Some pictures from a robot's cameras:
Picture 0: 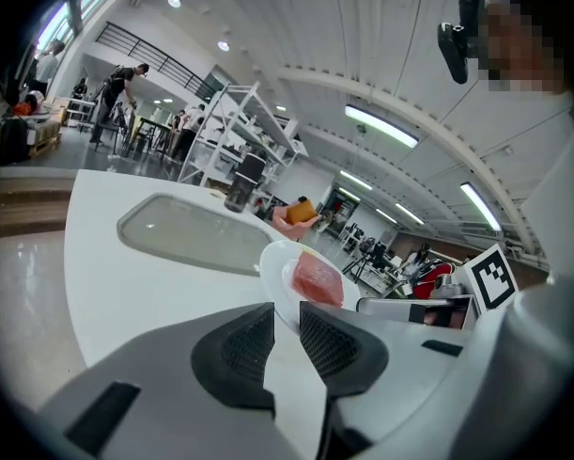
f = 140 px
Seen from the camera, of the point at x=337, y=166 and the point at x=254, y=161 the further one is the point at x=337, y=166.
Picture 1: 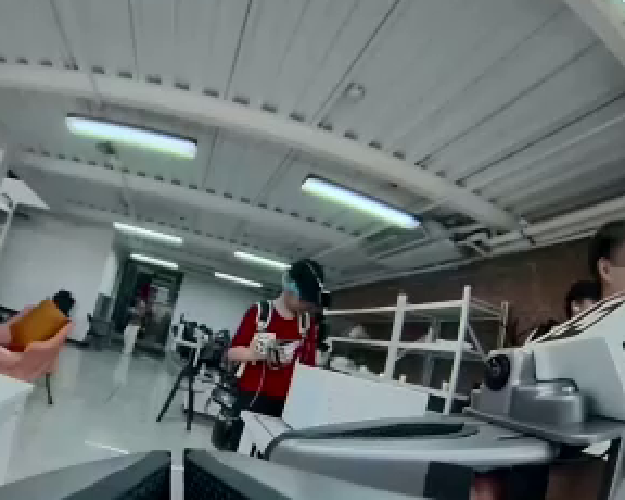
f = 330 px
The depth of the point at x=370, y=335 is 5.17 metres.
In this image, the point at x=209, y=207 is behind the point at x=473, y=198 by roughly 0.94 metres.
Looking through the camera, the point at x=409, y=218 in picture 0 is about 4.04 metres away.
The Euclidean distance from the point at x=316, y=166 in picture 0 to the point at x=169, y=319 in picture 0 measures 5.18 metres.
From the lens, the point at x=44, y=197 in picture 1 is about 4.06 metres away.
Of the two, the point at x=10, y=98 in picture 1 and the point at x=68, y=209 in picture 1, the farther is the point at x=68, y=209 in picture 1.
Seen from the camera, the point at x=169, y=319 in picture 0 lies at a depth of 0.11 metres.
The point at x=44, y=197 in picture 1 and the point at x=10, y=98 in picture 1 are 2.31 metres apart.
